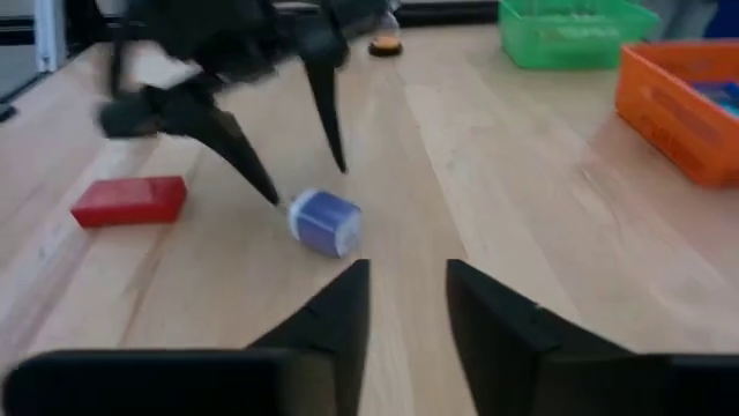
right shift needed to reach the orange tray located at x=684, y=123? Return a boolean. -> True
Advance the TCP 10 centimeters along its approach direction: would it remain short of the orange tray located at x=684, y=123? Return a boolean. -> True
